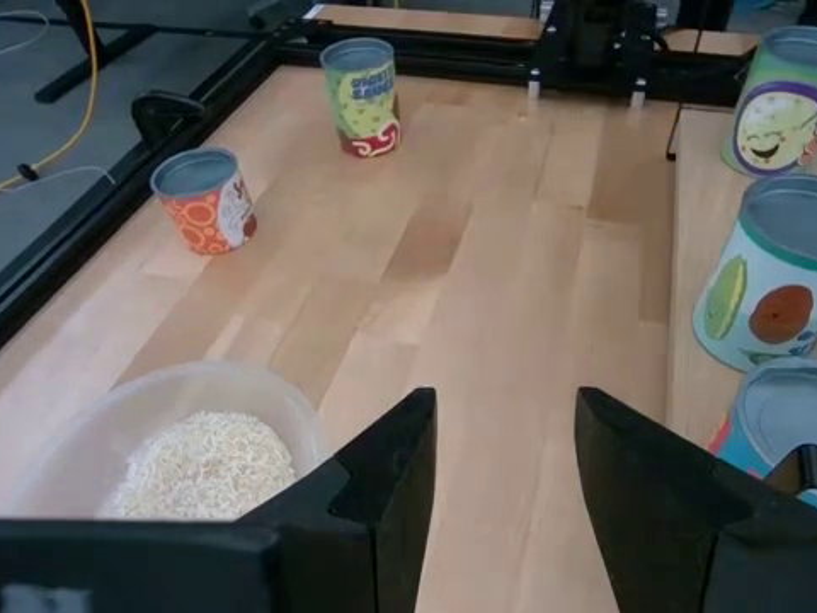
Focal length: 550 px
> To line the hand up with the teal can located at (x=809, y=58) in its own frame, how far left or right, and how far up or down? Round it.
right by 22 cm and up by 9 cm
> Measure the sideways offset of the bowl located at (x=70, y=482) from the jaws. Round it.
left by 21 cm
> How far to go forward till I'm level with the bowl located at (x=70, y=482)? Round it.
about 14 cm
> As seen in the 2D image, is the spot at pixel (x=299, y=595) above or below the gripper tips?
below
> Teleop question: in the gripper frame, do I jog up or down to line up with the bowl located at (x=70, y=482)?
down
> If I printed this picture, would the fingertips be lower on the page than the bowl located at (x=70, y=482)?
no
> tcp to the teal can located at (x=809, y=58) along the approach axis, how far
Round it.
about 30 cm
